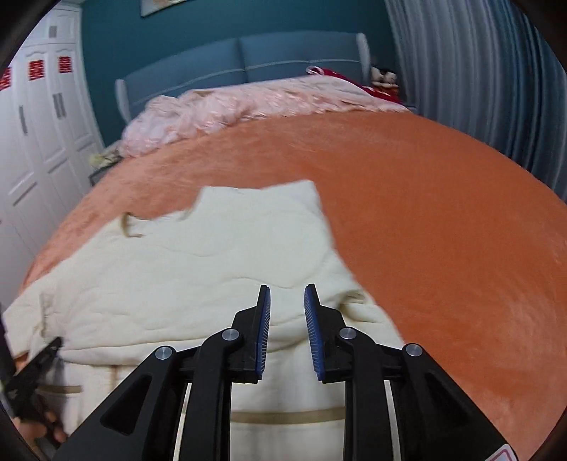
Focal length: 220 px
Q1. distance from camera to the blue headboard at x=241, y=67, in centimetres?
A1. approximately 116.8 centimetres

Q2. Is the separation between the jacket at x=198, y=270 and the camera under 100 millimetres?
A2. nope

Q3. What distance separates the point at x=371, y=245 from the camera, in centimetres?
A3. approximately 24.7 centimetres

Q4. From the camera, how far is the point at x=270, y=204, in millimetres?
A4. approximately 286 millimetres

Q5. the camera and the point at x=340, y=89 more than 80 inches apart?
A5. nope

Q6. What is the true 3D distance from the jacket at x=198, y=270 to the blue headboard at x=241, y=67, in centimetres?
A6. approximately 156.0 centimetres

